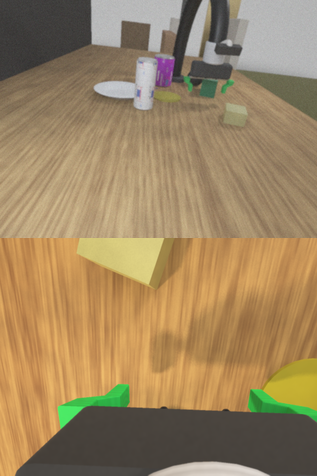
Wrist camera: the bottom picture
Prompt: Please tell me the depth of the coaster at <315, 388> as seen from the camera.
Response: 15.2 centimeters

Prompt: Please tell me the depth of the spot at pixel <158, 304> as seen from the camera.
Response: 15.9 centimeters

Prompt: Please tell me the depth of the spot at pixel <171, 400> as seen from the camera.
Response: 18.4 centimeters

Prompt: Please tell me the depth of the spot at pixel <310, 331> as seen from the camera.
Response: 14.3 centimeters

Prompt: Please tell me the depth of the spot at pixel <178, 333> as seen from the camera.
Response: 16.3 centimeters

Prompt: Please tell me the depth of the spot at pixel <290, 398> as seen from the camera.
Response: 15.8 centimeters

